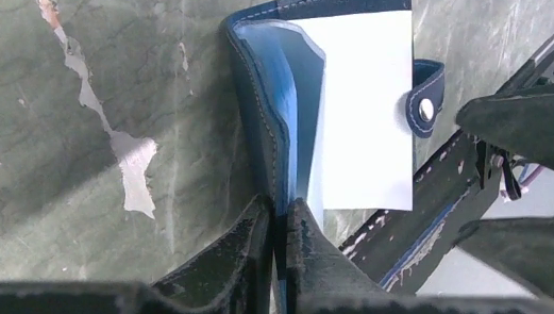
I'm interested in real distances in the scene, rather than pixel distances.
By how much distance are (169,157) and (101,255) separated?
44mm

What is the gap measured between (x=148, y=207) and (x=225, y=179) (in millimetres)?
37

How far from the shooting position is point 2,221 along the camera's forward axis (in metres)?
0.145

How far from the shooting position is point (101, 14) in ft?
0.478

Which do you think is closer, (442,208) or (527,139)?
(527,139)

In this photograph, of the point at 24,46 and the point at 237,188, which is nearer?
the point at 24,46

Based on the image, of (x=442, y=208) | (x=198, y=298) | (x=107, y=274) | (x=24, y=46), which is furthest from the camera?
(x=442, y=208)

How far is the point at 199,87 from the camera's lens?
0.587 feet

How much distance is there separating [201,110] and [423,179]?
21.2cm

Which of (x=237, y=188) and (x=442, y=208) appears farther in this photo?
(x=442, y=208)

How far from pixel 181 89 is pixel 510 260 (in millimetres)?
126

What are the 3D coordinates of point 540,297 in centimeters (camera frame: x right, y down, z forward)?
(8.5, 4.5, 14.4)

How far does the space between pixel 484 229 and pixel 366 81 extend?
72mm

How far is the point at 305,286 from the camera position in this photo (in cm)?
7.8

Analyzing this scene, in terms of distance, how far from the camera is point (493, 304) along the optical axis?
0.108 feet

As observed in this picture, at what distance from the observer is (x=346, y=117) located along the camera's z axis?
0.181 metres

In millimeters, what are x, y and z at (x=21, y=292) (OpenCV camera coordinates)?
(-19, 10, 36)

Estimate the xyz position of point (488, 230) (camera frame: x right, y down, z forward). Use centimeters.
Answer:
(6.3, 2.2, 13.3)

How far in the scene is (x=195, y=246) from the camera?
20.3cm

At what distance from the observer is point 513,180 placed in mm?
392

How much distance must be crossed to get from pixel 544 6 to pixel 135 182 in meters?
0.413

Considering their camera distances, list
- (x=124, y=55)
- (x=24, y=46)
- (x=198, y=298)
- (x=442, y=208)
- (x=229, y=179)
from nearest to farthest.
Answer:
1. (x=198, y=298)
2. (x=24, y=46)
3. (x=124, y=55)
4. (x=229, y=179)
5. (x=442, y=208)

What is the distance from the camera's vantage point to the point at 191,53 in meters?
0.172
